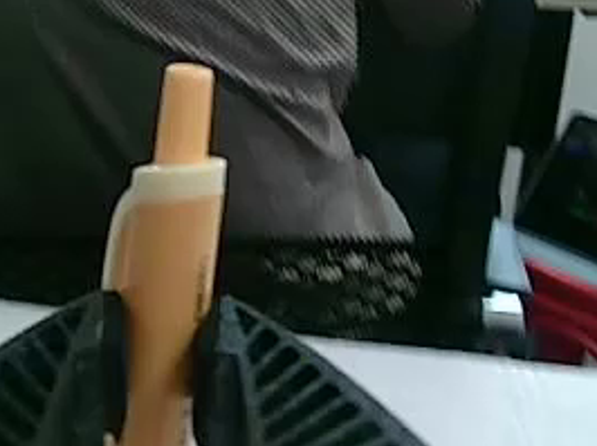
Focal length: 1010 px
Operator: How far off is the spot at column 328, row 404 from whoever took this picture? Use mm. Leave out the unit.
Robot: 112
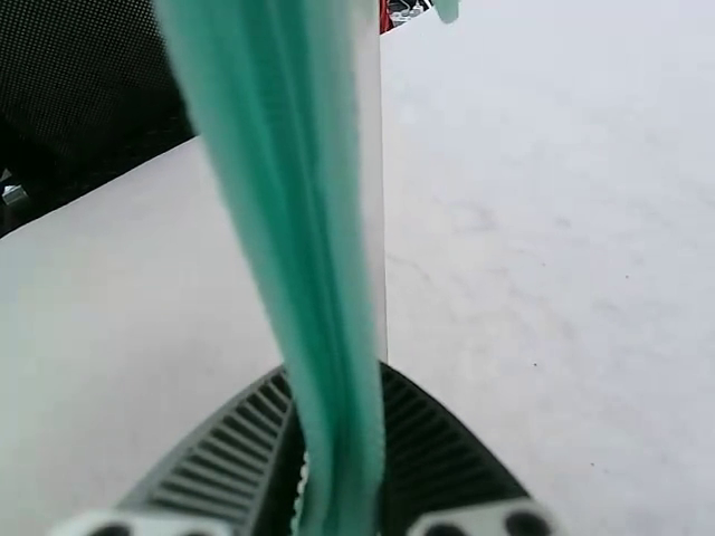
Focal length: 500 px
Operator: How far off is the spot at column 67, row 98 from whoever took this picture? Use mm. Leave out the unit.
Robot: 546
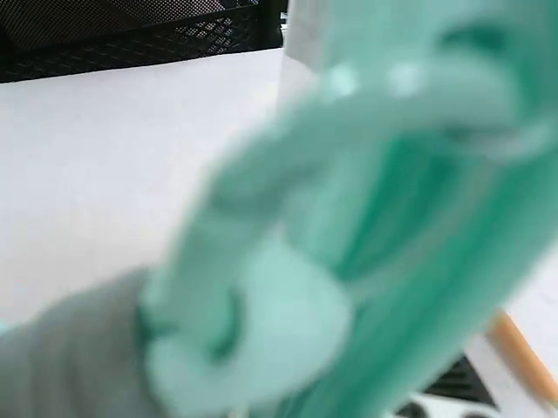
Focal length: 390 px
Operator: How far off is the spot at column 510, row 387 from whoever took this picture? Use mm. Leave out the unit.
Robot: 190
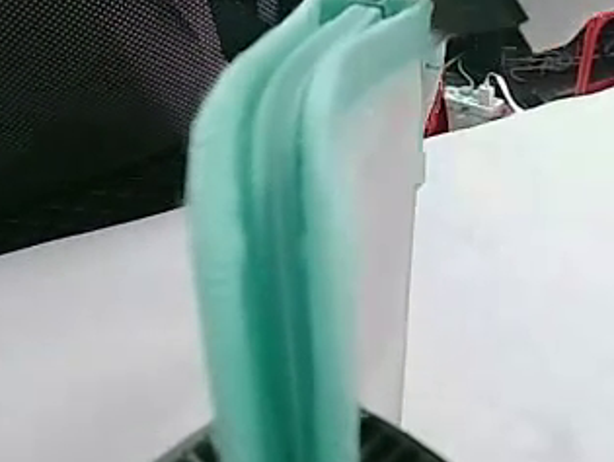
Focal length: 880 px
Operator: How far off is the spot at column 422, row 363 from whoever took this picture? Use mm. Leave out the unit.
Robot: 382
